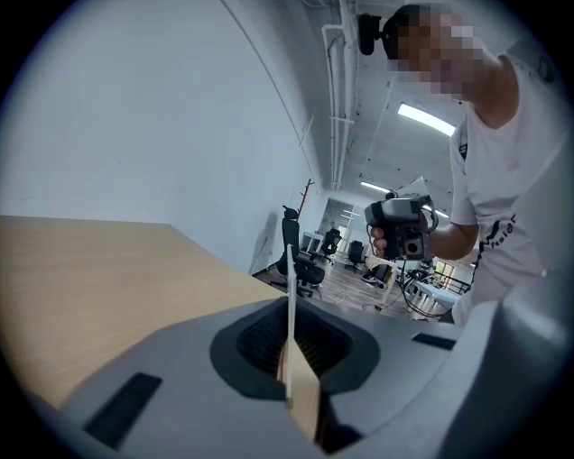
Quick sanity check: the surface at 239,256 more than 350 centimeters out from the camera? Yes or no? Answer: No
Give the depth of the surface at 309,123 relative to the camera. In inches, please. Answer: 69.7 inches
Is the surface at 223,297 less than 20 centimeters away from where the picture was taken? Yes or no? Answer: No
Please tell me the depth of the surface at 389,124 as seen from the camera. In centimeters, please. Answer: 205.0 centimeters
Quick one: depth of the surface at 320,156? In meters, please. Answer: 2.916 meters
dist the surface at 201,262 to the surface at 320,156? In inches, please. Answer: 129.1 inches
